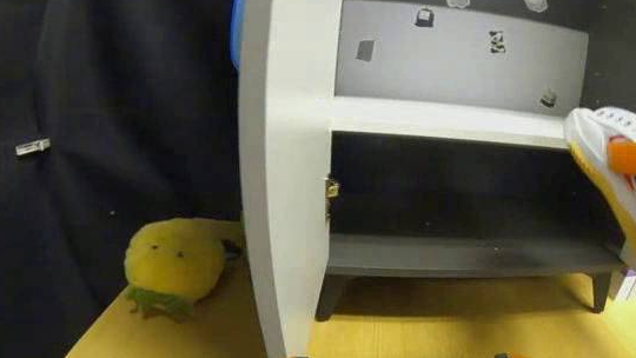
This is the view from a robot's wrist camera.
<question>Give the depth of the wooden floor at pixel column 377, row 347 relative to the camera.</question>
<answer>45 centimetres</answer>
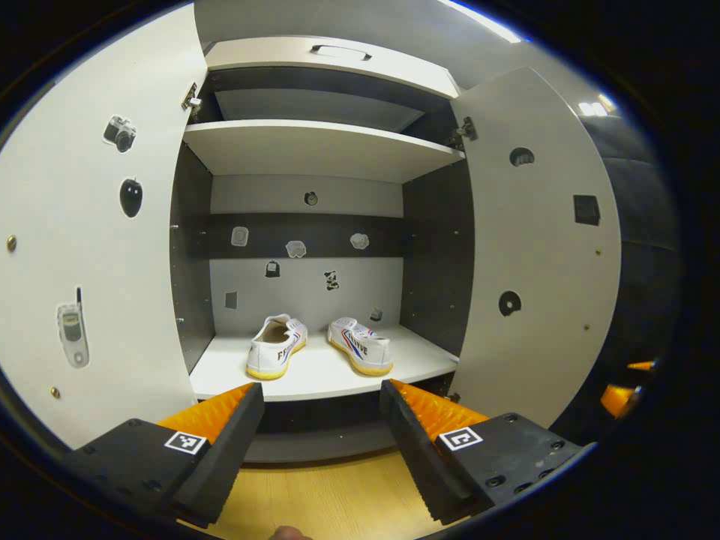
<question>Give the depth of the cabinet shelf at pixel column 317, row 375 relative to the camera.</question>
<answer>35 centimetres</answer>
